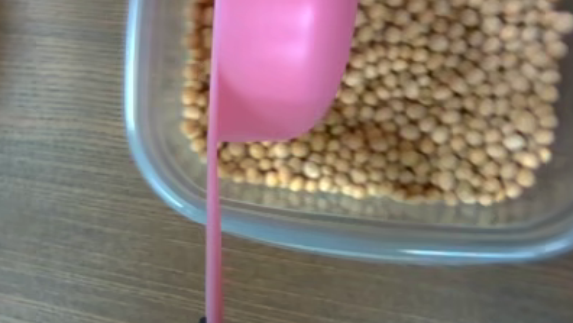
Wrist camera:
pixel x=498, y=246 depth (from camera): 15.6 centimeters
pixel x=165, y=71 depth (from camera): 16.0 centimeters
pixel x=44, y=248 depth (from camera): 22.6 centimeters
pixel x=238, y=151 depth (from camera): 18.9 centimeters
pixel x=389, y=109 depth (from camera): 19.7 centimeters
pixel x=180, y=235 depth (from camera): 22.7 centimeters
